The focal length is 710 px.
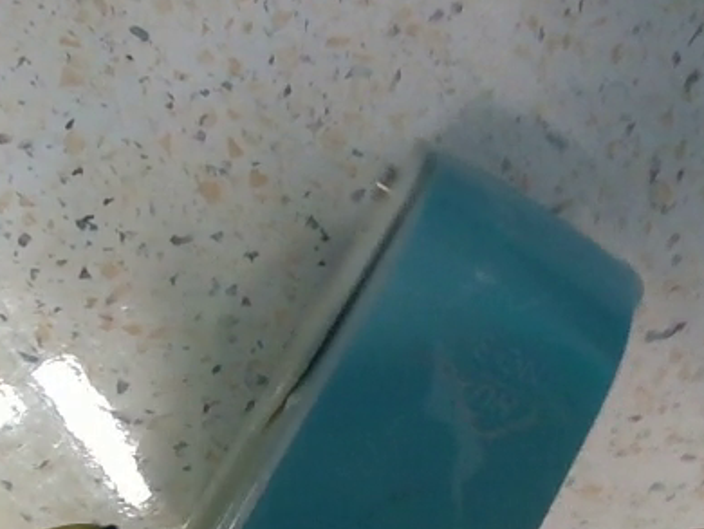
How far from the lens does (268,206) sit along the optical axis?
0.427ft

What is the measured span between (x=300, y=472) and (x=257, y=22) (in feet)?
0.260

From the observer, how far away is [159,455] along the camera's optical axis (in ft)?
0.439

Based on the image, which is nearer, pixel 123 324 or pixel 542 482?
pixel 542 482

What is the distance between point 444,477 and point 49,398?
82 mm

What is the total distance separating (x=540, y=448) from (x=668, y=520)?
0.064m

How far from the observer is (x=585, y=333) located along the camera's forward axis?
9.0 centimetres

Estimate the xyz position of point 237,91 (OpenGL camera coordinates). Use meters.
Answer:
(-0.020, 0.030, -0.128)

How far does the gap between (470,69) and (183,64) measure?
0.051 m

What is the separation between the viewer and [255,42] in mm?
127

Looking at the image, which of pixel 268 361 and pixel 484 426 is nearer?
pixel 484 426

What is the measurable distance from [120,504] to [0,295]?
45 millimetres

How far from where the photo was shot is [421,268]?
0.288 ft

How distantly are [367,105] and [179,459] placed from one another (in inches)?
2.93

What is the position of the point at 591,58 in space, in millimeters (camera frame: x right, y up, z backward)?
(43, 37, -128)

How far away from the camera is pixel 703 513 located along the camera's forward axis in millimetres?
133

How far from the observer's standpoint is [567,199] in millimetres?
129

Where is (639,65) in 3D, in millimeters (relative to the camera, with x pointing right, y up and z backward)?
(52, 36, -127)

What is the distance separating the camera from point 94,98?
0.421 feet

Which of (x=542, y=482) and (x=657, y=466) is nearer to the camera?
(x=542, y=482)

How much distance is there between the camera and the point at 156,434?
0.134 metres
